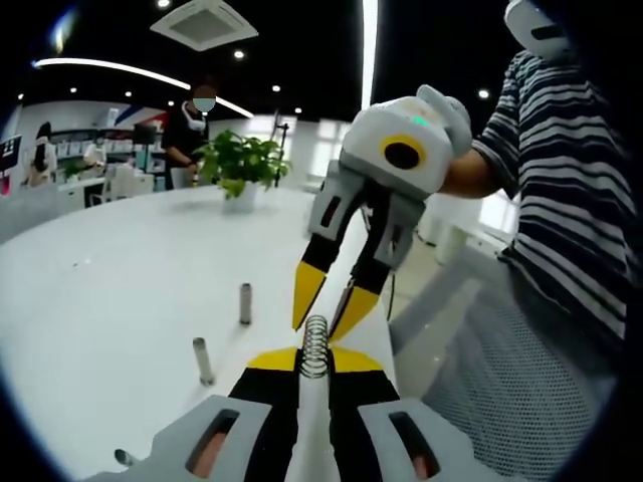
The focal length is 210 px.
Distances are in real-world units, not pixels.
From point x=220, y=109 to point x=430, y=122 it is 5350 millimetres.
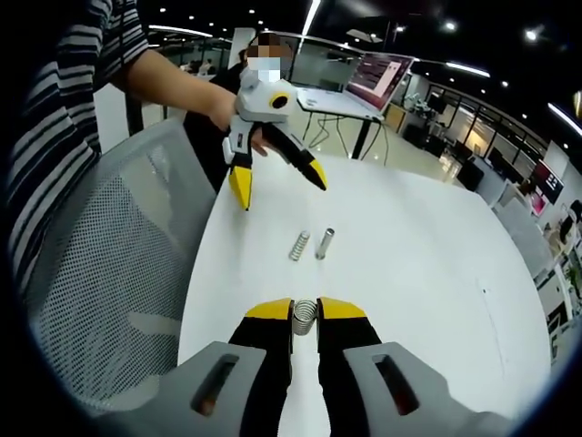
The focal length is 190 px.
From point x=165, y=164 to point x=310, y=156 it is 222 millimetres.
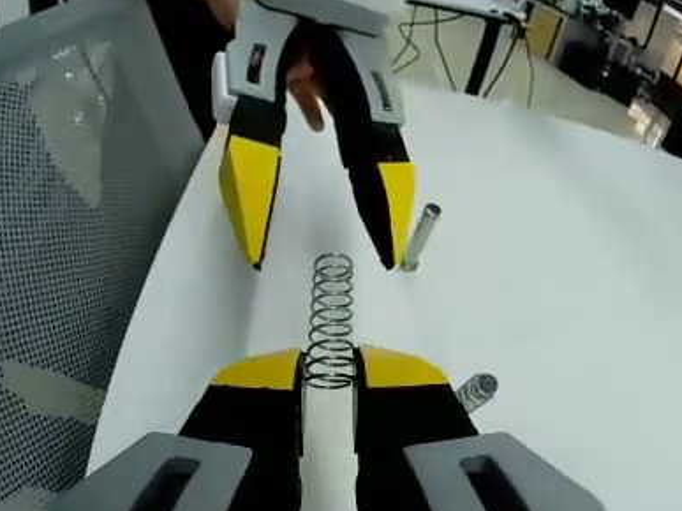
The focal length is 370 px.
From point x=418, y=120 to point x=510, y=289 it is 261 millimetres.
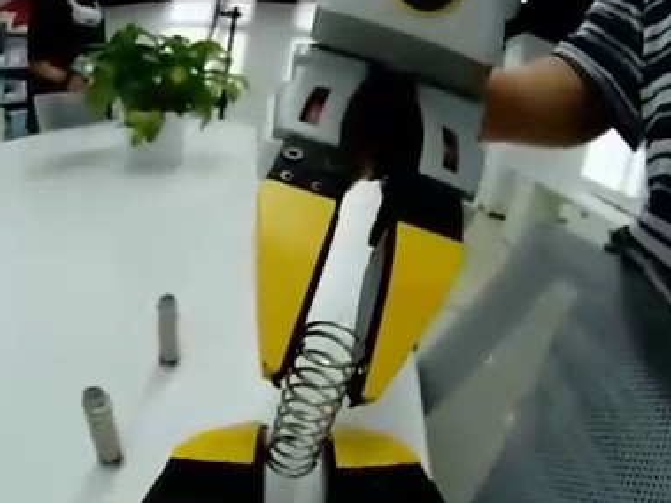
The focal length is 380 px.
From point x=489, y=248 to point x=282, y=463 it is 3367 millimetres.
